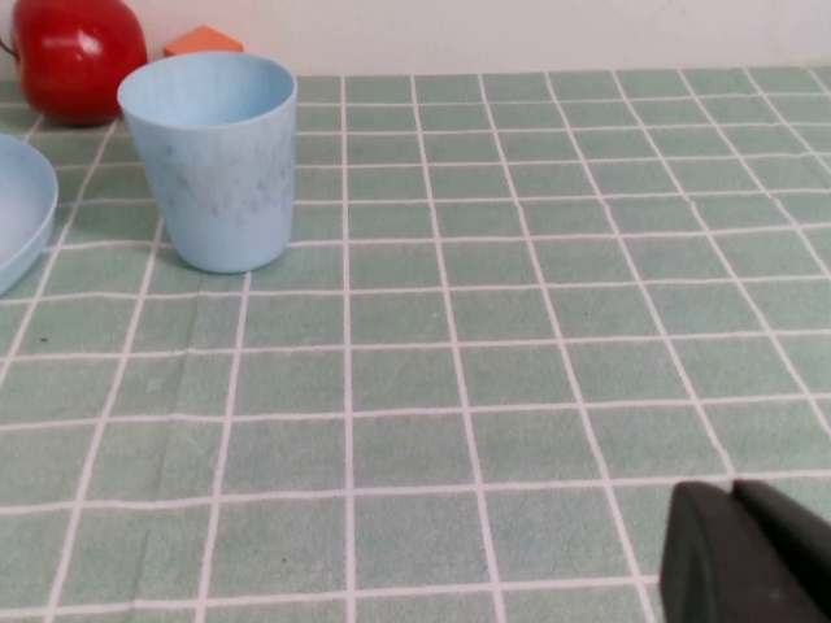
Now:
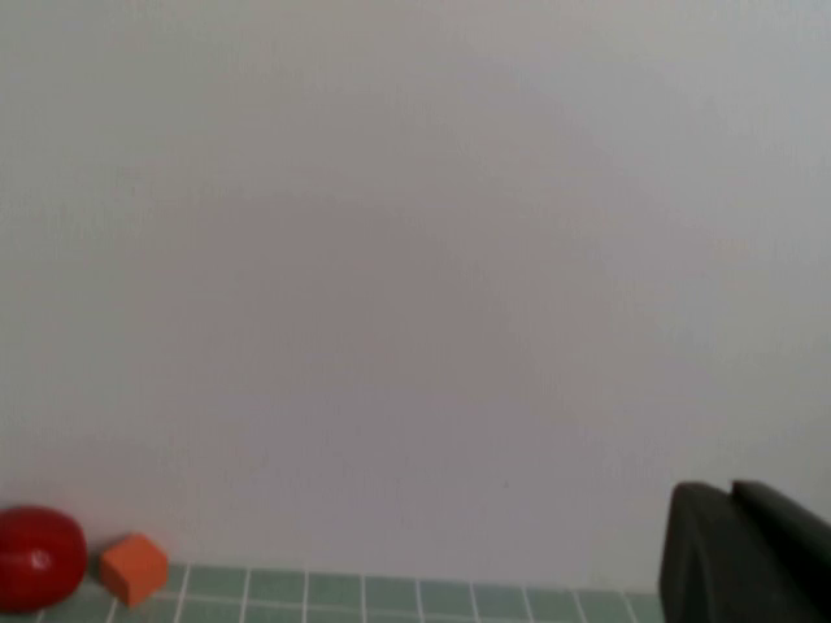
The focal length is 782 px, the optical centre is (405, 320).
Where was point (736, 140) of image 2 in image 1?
out of view
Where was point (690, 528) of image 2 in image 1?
on the gripper
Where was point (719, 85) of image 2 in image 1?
out of view
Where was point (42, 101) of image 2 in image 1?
out of view
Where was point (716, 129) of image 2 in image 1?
out of view
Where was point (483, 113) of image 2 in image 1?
out of view
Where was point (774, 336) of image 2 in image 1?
out of view
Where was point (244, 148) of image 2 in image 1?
out of view
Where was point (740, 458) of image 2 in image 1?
out of view
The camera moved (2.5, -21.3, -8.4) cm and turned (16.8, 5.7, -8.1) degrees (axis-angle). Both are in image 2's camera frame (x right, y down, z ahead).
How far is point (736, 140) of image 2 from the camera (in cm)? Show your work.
Same point in image 1: out of view, so can't triangulate
Depth by eye ≈ 53.5 cm
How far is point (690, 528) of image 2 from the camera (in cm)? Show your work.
Same point in image 1: it moves with the camera, so can't triangulate
Depth by eye ≈ 10.1 cm
